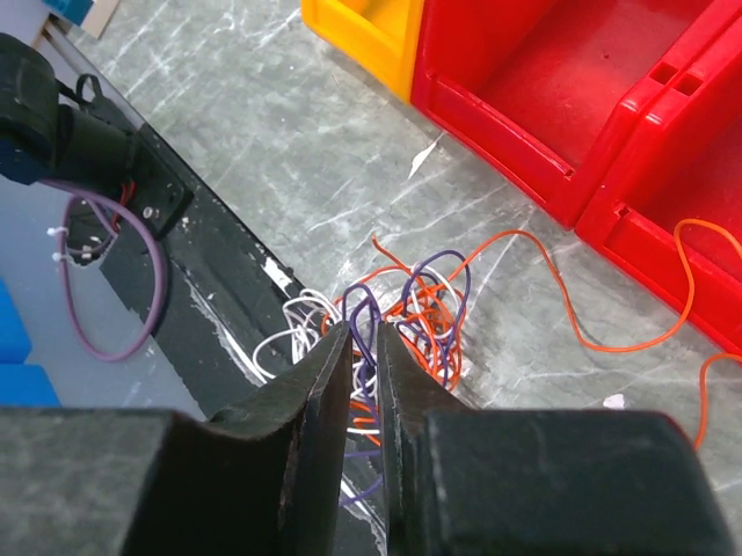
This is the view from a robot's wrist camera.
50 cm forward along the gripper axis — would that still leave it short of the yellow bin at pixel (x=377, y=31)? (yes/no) No.
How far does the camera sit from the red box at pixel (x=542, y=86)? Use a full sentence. The red box at pixel (x=542, y=86) sits 26.3 cm from the camera.
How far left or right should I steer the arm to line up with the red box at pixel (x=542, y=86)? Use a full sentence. The left/right gap between the gripper fingers and the red box at pixel (x=542, y=86) measures 9.7 cm to the right.
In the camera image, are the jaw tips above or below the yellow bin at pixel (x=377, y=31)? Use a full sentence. The jaw tips appear below the yellow bin at pixel (x=377, y=31) in the camera image.
